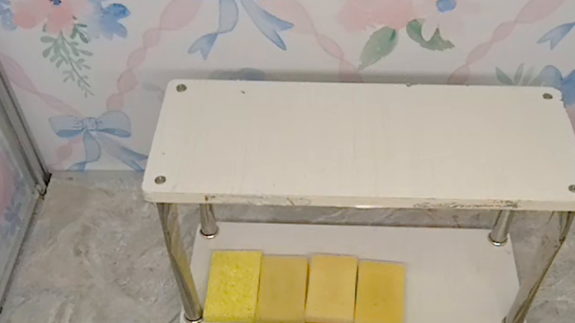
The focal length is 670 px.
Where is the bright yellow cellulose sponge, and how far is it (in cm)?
(234, 283), 98.6 cm
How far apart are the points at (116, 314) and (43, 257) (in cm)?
18.3
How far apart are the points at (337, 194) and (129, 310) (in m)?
0.477
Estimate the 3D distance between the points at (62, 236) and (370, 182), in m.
0.640
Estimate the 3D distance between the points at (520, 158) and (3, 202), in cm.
86.5
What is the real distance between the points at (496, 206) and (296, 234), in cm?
39.8
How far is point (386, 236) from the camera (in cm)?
105.9
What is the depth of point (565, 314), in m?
1.049
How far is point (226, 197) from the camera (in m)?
0.734
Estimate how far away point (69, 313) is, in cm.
104.3
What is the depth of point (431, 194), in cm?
73.4
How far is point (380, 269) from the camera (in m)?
1.005
